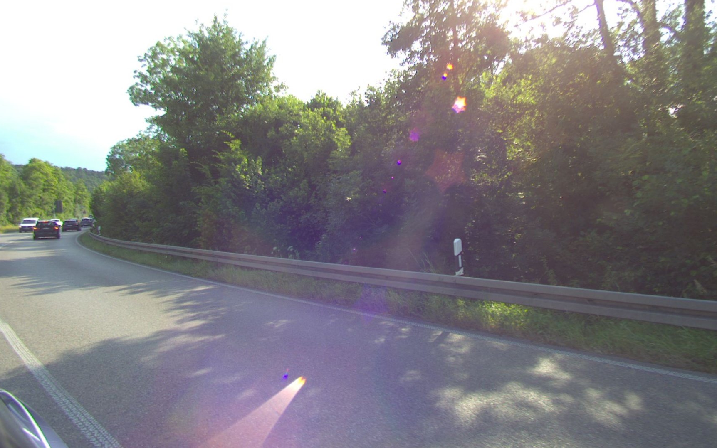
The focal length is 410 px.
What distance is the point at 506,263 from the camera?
9499 mm

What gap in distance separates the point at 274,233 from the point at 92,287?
5.41 m

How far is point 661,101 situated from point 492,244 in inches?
173

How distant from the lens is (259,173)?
1513cm

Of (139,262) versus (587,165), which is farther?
(139,262)

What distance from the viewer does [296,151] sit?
691 inches

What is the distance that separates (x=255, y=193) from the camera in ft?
50.6

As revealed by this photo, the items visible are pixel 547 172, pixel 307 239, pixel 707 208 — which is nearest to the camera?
pixel 707 208

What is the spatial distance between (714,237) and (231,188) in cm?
1302

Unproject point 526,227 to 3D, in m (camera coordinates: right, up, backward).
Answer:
(4.70, -0.09, -11.55)

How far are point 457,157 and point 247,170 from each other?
28.6 feet

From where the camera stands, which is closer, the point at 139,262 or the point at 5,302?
the point at 5,302

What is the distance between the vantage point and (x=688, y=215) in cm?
582

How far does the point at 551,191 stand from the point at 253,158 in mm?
11046

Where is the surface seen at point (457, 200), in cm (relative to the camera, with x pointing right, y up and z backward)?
(227, 53, -948)

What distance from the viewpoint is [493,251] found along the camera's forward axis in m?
9.68

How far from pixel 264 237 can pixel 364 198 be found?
5563 mm

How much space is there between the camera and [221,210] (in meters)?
14.4

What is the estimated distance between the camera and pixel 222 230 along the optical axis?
1498 centimetres

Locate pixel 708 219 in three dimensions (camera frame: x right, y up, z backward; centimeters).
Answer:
(490, 7, -575)

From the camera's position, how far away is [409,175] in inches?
394

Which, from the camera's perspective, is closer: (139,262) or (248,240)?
(248,240)

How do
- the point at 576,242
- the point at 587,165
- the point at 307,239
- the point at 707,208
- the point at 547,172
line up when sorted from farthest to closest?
1. the point at 307,239
2. the point at 547,172
3. the point at 576,242
4. the point at 587,165
5. the point at 707,208
